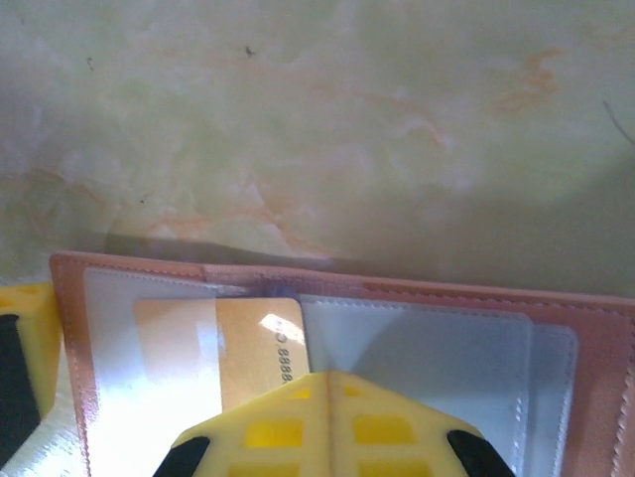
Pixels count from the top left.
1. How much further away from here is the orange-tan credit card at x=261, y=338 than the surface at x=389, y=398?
Around 3.2 cm.
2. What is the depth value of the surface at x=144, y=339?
Around 12.0 cm.
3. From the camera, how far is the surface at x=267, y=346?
Around 10.7 cm.
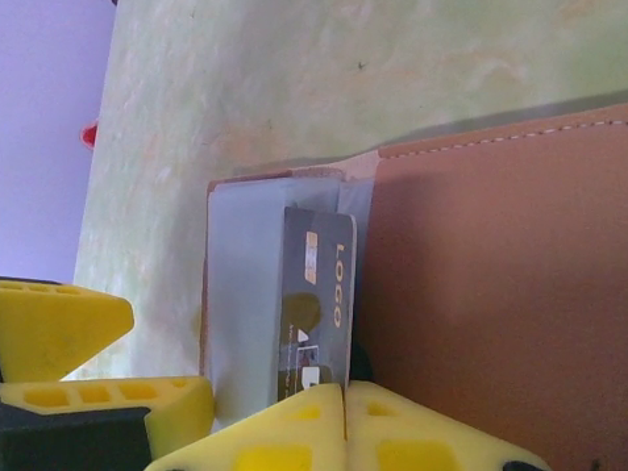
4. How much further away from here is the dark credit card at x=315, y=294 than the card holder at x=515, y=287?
Around 2.8 cm.
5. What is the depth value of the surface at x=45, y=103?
Around 58.0 cm.
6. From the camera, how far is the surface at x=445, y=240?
Around 9.5 cm.
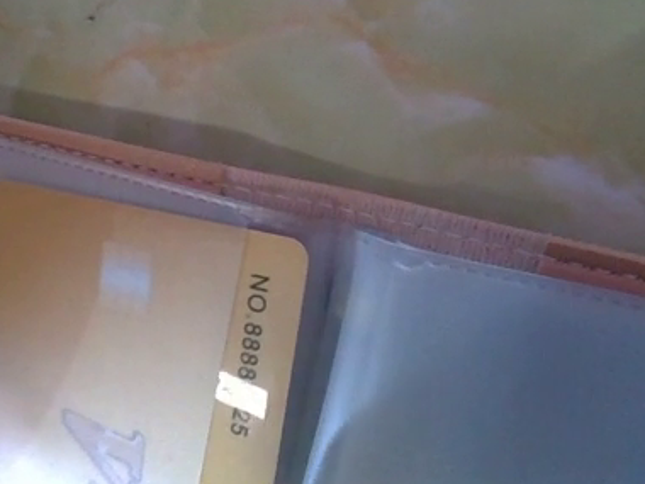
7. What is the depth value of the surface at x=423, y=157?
Around 9.4 cm.
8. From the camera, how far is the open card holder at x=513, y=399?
Around 9.3 cm.
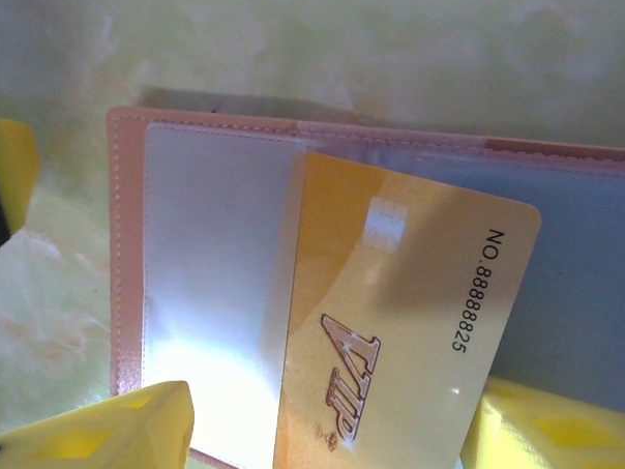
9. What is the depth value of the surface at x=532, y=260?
Around 8.7 cm.
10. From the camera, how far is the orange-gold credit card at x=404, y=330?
Around 8.3 cm.
